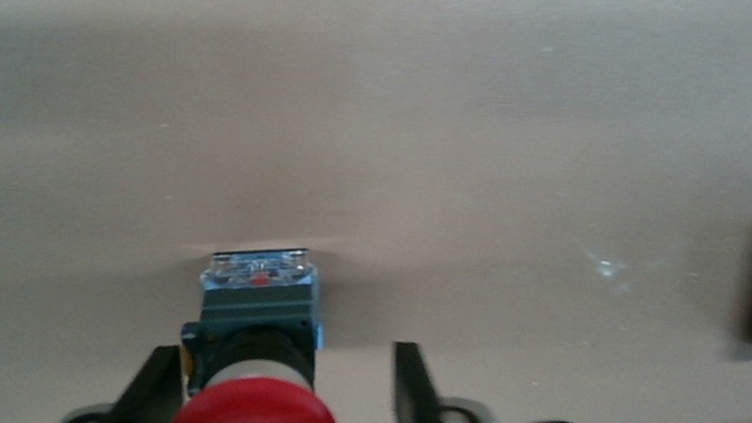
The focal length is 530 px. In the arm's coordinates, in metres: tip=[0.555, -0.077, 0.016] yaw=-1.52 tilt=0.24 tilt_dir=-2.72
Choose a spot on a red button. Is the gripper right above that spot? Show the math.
Red button: at (251, 415)
Going straight down, the gripper lands at: (286, 317)
Offset right in the image ≈ -0.009 m
Offset up in the image ≈ 0.026 m, after correcting for the viewing angle (in raw pixels, the point is below the landing spot)
Image right, in the arm's axes = (cos(yaw), sin(yaw)) = (cos(-1.52), sin(-1.52)) = (0.051, -0.999)
Image up, in the arm's axes = (-sin(yaw), cos(yaw)) = (0.999, 0.051)
Move = offset right * image right + offset up * image up = -0.009 * (0.051, -0.999) + 0.026 * (0.999, 0.051) = (0.026, 0.010) m
New position = tip + move = (0.555, -0.077) + (0.026, 0.010) = (0.581, -0.067) m
Length of the move = sqrt(0.026^2 + 0.010^2) = 0.028 m
Lined up (within 0.02 m)? 0.028 >= 0.02, so no
